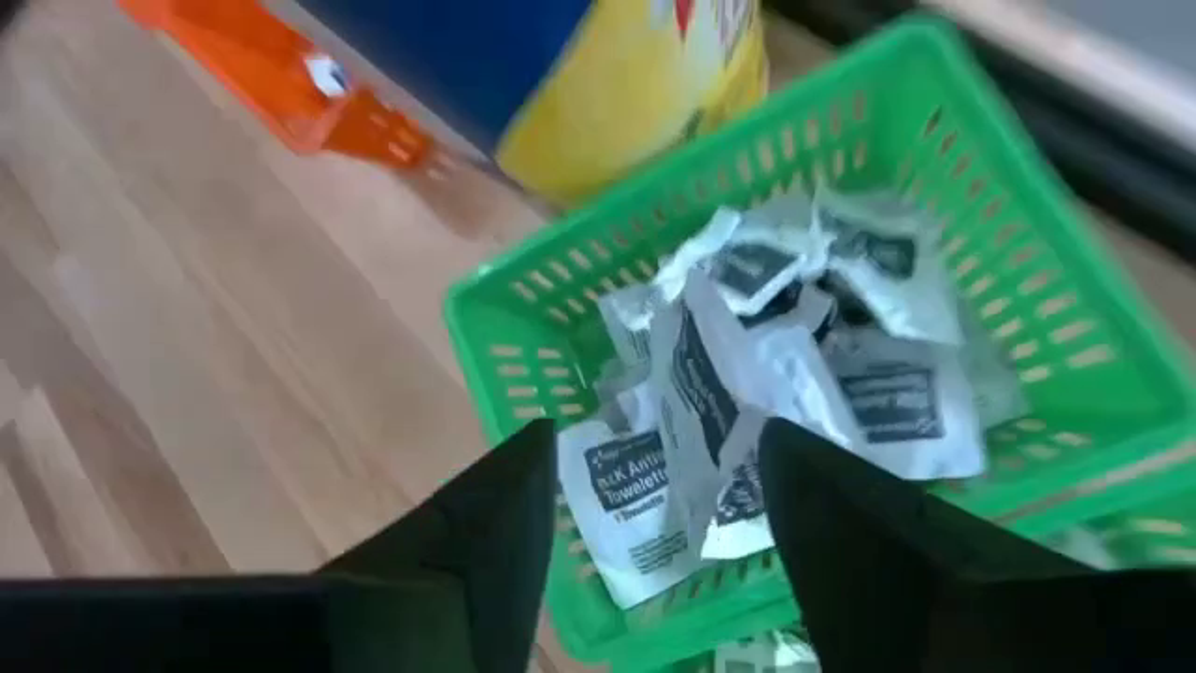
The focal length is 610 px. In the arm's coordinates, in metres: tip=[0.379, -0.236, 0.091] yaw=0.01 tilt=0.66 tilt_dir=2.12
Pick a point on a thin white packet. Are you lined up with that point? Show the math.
Thin white packet: pixel (886, 262)
Going straight down, the gripper lands at: (725, 444)
Gap right in the image ≈ 0.044 m
Gap up in the image ≈ 0.051 m
Image right, in the arm's axes = (cos(yaw), sin(yaw)) = (cos(0.01), sin(0.01)) = (1.000, 0.010)
Image up, in the arm's axes = (-sin(yaw), cos(yaw)) = (-0.010, 1.000)
Move = gap right × image right + gap up × image up = 0.044 × (1.000, 0.010) + 0.051 × (-0.010, 1.000) = (0.043, 0.051) m
Target = tip + move = (0.379, -0.236) + (0.043, 0.051) = (0.422, -0.185) m
Distance to move = √(0.043² + 0.051²) = 0.067 m
Lined up (within 0.02 m)? 0.067 ≥ 0.02, so no
